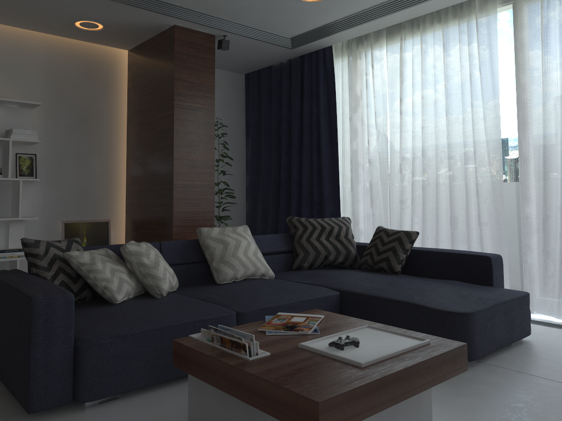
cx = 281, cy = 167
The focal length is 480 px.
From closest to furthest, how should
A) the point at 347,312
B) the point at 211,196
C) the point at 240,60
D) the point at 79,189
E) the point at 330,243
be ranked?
1. the point at 347,312
2. the point at 330,243
3. the point at 211,196
4. the point at 79,189
5. the point at 240,60

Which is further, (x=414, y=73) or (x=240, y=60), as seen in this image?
(x=240, y=60)

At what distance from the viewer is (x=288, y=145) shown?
5760 millimetres

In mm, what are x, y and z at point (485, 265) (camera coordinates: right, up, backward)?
(1396, -672, -3309)

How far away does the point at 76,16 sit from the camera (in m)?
4.37

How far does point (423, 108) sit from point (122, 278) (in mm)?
2997

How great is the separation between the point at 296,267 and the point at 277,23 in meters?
2.26

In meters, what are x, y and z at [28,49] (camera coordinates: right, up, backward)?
(-2.50, 1.17, -4.80)

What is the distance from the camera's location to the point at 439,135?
4.34 metres

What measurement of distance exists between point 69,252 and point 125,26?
2.69 m

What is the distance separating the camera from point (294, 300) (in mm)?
2875

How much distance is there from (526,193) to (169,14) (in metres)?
3.32

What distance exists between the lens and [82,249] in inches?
114

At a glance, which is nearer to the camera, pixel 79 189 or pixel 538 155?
pixel 538 155

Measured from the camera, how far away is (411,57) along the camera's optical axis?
4626 mm

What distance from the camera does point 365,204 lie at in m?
4.92

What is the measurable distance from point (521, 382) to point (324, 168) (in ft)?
10.4

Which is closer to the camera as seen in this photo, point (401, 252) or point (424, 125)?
point (401, 252)

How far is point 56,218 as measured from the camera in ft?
16.0

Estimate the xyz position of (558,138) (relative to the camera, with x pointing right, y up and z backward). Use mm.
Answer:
(2052, 214, -3586)

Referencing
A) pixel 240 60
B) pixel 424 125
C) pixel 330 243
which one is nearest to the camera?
pixel 330 243

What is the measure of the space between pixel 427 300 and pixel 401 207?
182 cm

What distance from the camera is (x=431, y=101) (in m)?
4.43
